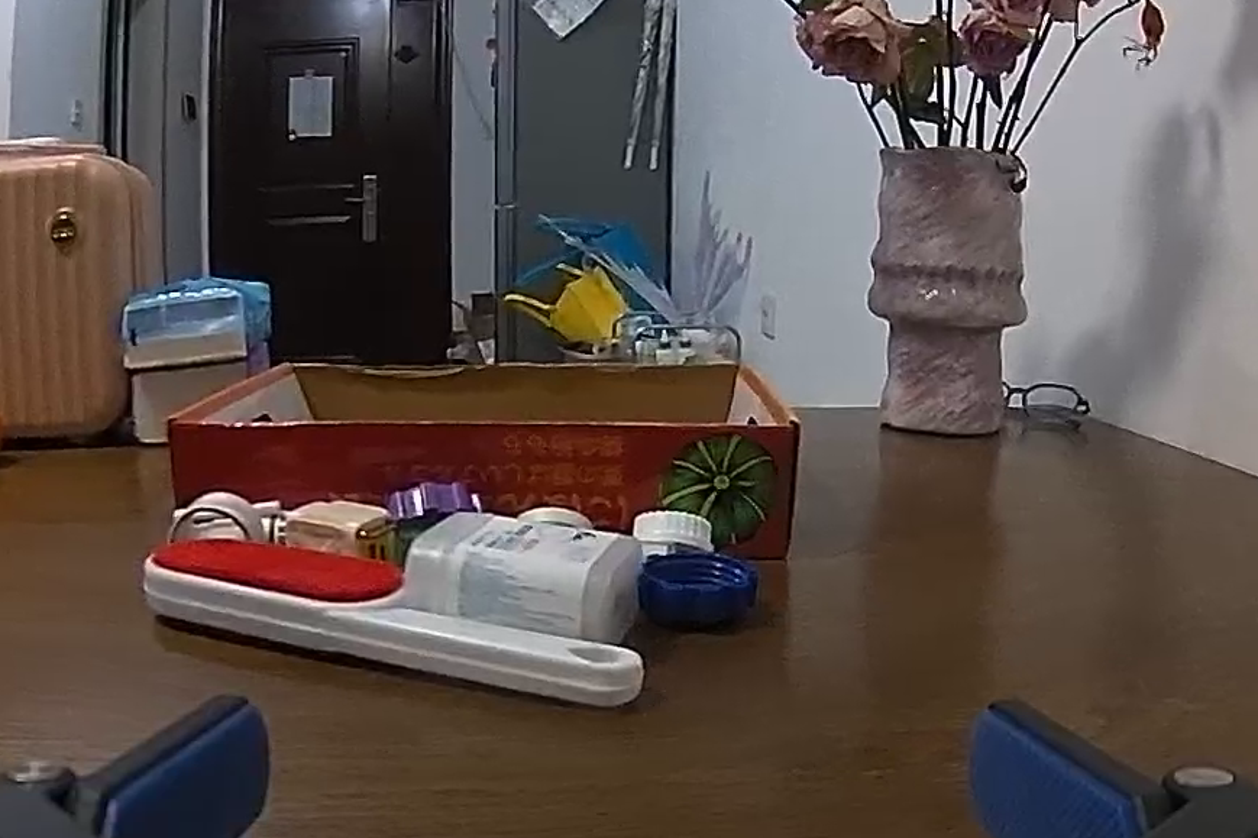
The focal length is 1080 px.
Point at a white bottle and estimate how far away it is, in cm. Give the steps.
Location: (566, 582)
Opposite edges: (409, 552), (636, 594)
Span in pixels = √((636 - 409)² + (594 - 552)²) = 231 px
Actual span ≈ 9.1 cm
Depth = focal length · actual span / span in pixels = 1080 · 9.1 / 231 = 42.5 cm
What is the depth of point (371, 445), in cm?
52.7
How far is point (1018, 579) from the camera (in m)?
0.513
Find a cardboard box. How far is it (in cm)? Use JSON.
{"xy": [591, 437], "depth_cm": 52.4}
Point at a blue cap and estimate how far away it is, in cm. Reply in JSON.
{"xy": [679, 588], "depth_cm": 44.6}
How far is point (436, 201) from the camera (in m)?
4.976
